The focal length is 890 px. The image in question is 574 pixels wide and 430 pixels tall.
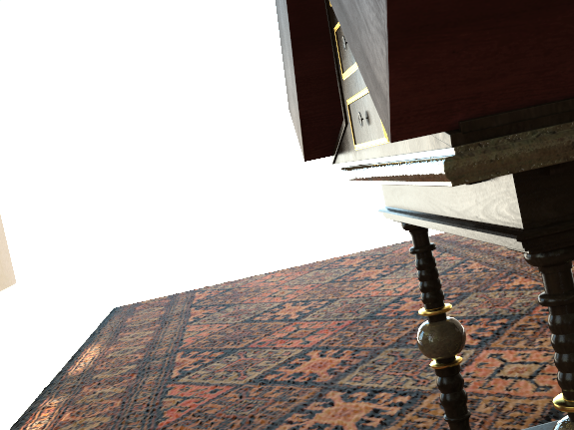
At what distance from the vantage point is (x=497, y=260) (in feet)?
25.3

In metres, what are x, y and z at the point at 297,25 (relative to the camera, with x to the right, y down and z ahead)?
(0.03, -0.53, 2.49)

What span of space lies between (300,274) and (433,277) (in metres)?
7.00

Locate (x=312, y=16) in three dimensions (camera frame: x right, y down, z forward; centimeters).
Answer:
(7, -56, 248)

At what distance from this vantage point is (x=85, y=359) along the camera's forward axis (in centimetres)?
736

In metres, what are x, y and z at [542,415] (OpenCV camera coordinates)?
(1.03, 0.81, 3.52)

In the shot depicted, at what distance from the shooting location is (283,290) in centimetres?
880

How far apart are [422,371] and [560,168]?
3.25 metres

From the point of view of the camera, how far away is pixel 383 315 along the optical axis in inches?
251

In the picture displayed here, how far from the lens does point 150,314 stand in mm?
9222

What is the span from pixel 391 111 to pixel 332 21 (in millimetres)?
1032

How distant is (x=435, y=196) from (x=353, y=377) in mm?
2845

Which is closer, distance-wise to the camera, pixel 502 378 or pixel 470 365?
pixel 502 378

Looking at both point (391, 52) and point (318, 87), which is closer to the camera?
point (391, 52)

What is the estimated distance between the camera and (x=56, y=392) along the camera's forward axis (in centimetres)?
624

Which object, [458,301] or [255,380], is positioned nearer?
[255,380]

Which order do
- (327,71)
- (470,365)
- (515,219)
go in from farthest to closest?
(470,365), (327,71), (515,219)

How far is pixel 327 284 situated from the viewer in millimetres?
8526

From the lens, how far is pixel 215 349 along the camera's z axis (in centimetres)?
654

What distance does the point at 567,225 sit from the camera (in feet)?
4.93

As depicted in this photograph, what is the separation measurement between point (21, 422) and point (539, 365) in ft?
10.4

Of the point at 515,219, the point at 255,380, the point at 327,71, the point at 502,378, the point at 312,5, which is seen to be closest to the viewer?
the point at 515,219

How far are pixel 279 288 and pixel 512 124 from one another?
7.71 meters
